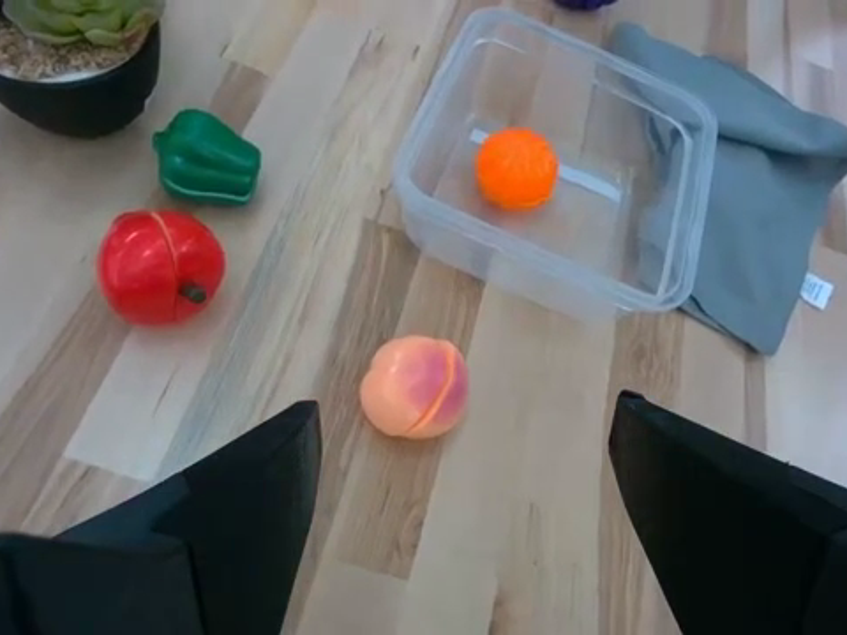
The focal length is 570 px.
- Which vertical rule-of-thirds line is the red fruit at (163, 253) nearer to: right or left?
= left
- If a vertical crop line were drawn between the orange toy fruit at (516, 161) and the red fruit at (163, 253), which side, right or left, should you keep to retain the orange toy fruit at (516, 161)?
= right
